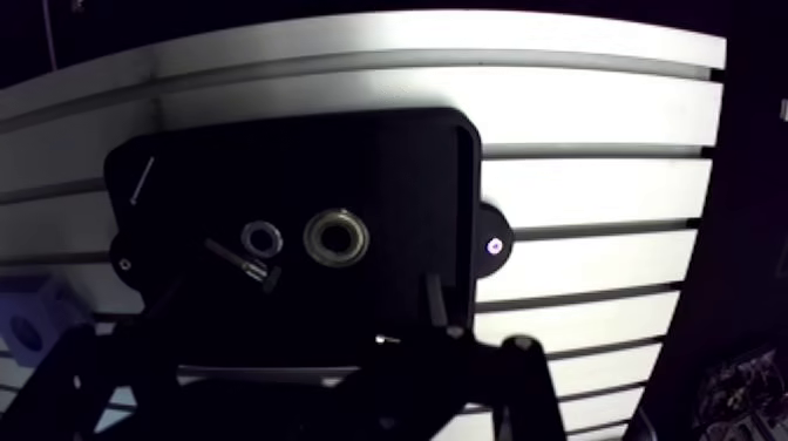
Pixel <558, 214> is 0.0 cm above the table.
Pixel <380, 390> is 15.0 cm above the table.
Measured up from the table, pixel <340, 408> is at 15.8 cm.
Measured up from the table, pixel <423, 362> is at 13.9 cm.
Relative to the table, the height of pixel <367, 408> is 15.7 cm.
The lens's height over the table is 22.2 cm.
